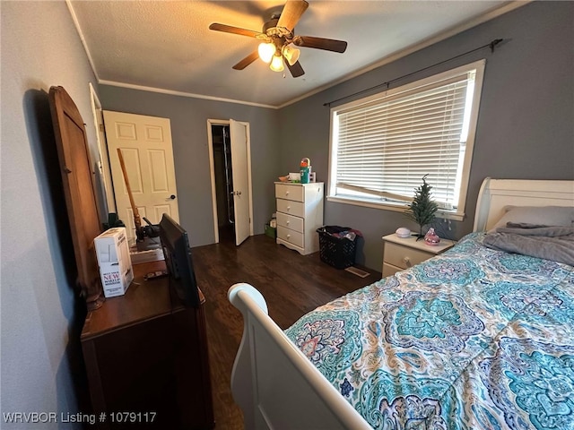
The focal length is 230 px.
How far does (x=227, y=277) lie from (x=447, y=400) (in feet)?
8.27

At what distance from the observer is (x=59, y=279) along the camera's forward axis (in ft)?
2.84

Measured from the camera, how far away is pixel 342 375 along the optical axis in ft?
1.97

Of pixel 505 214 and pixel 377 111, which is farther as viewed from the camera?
pixel 377 111

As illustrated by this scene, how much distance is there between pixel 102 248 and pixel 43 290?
10.7 inches

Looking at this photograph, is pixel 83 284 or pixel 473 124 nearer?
pixel 83 284

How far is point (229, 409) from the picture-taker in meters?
1.25

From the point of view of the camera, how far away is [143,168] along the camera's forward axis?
10.5ft

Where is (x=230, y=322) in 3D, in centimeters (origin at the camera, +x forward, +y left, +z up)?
(196, 48, -92)

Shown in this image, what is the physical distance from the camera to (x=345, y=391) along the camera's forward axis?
0.57m

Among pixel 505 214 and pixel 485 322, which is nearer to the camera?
pixel 485 322

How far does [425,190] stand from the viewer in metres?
2.14

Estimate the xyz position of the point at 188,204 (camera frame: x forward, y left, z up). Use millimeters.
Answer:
(3723, 1597, 168)

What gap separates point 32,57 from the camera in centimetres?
85

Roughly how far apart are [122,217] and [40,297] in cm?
285

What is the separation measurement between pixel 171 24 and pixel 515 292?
2.80 metres

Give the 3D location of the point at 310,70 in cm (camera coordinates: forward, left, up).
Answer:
(271, -28, 172)

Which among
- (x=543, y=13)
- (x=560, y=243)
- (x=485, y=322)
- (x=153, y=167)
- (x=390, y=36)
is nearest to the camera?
(x=485, y=322)

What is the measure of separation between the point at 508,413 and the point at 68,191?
4.51ft

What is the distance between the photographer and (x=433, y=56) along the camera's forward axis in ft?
6.96

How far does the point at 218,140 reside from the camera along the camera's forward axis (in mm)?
4902

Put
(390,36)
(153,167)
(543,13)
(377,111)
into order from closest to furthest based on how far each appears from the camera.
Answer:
(543,13)
(390,36)
(377,111)
(153,167)

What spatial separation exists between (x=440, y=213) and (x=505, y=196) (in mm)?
499
